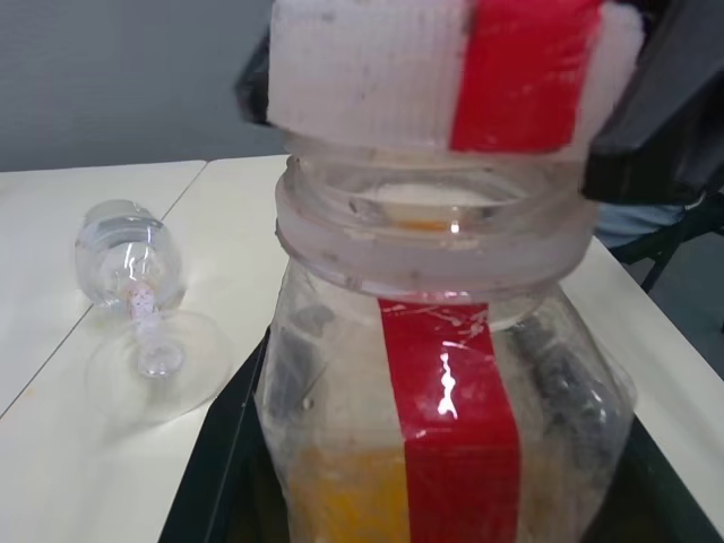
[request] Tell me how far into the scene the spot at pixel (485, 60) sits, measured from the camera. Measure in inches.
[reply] ~2.2 in
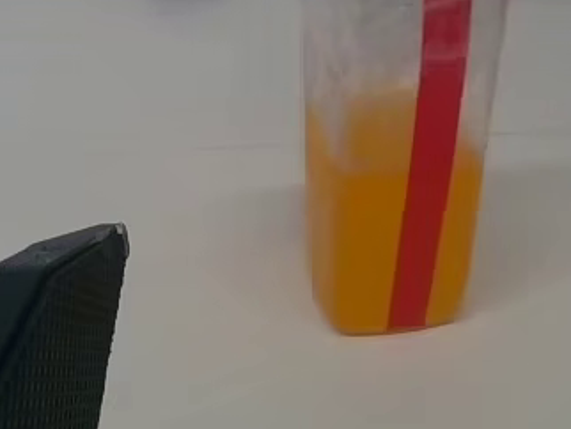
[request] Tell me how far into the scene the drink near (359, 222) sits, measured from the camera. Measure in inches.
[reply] ~7.4 in
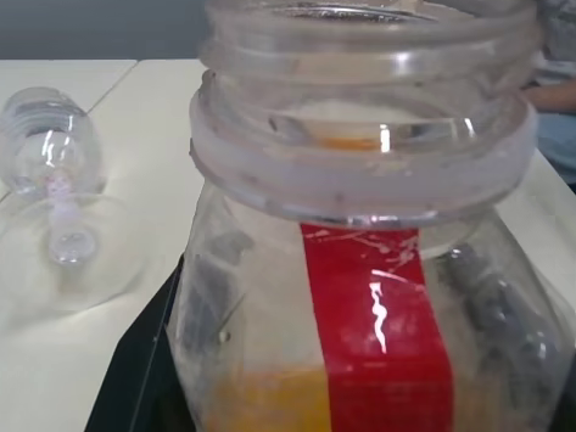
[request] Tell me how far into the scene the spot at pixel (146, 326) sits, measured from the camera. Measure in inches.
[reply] ~2.8 in
